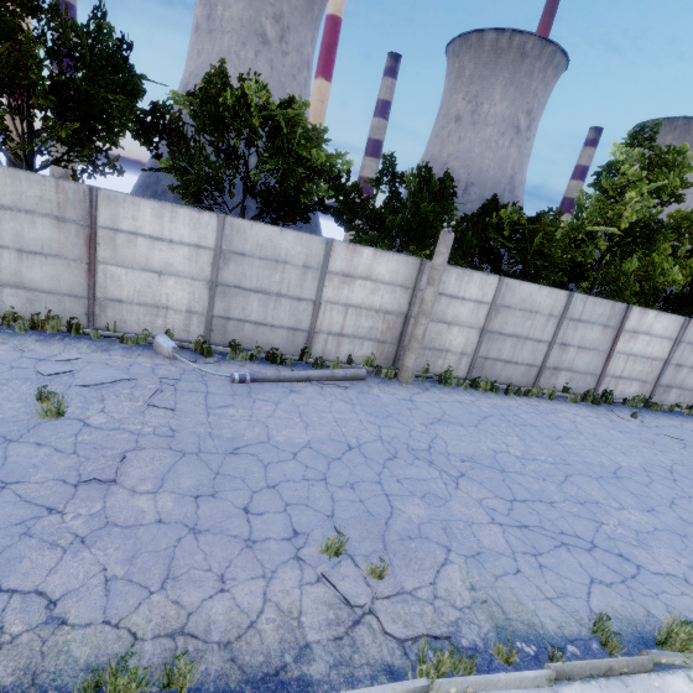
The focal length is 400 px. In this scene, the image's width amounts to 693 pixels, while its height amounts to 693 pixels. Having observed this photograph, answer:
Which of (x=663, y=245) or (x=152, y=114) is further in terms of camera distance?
(x=663, y=245)

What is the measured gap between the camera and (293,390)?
33.0 feet

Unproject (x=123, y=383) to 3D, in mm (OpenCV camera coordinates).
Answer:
(-4764, 788, 8333)

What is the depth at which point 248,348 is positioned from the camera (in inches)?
471

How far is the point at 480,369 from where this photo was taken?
14.2 metres

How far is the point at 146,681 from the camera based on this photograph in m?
3.46

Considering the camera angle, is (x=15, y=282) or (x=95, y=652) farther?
(x=15, y=282)

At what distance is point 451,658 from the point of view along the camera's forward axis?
4128 mm

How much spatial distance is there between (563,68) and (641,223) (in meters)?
87.2

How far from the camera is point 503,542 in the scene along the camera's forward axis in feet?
20.8

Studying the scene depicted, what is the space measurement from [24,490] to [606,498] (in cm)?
1047

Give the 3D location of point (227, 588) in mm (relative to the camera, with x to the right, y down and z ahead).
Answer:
(-1380, 2798, 4489)

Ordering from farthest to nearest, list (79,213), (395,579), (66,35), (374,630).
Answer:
(66,35) > (79,213) > (395,579) > (374,630)

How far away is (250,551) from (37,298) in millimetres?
9401

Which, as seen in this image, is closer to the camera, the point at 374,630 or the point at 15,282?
the point at 374,630

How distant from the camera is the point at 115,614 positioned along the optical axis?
393 cm

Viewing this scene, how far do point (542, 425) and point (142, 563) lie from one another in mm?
10862

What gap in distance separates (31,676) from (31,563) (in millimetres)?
1271

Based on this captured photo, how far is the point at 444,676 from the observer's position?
4.12 m

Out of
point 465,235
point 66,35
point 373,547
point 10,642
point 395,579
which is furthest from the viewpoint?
point 465,235

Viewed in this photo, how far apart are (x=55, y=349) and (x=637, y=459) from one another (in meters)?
15.1

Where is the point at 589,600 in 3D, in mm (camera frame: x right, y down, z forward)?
(3441, 3610, 5606)

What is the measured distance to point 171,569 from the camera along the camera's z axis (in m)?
4.55
